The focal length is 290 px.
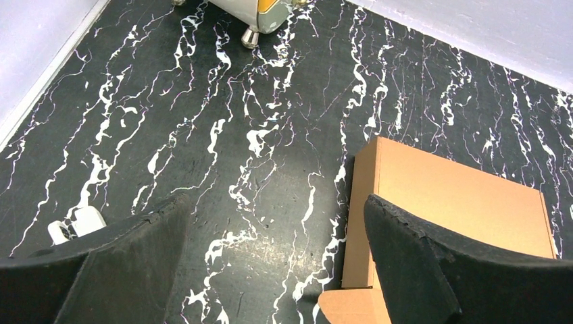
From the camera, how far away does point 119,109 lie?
36.0 cm

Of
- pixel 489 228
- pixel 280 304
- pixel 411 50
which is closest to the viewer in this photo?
pixel 280 304

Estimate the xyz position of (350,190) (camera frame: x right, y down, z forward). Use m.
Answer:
(0.094, 0.035, 0.399)

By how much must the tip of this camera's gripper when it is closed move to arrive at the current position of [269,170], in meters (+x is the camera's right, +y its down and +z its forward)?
(-0.013, -0.010, 0.230)

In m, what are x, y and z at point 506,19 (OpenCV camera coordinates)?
(0.424, -0.274, 0.542)

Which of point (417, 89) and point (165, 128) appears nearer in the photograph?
point (165, 128)

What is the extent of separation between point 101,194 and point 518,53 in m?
0.783

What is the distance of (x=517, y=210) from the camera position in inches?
15.18

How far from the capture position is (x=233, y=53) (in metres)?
0.435

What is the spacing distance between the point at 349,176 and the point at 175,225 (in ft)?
1.023

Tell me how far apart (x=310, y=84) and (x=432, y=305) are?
403 mm

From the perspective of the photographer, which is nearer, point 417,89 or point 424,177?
point 424,177

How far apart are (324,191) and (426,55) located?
0.365 m

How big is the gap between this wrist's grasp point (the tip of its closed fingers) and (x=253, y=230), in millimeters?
208

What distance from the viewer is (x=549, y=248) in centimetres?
37.9

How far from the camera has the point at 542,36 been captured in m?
0.555

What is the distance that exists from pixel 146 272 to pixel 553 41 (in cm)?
78.4

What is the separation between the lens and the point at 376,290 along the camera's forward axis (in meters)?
0.289

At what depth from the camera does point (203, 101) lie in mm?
393

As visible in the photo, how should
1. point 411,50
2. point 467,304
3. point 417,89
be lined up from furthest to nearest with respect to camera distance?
point 411,50
point 417,89
point 467,304

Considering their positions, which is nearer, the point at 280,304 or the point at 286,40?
the point at 280,304

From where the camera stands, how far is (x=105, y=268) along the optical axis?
78 millimetres

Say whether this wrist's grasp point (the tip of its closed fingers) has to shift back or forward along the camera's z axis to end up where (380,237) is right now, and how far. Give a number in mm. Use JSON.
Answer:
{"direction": "back", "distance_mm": 21}

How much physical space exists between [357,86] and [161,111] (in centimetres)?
30.1

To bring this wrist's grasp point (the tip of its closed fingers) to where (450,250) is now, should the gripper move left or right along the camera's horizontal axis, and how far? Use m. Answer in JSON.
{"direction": "right", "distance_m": 0.047}

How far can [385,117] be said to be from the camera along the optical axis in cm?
46.5

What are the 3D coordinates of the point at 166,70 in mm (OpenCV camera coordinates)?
(-156, -128, 396)
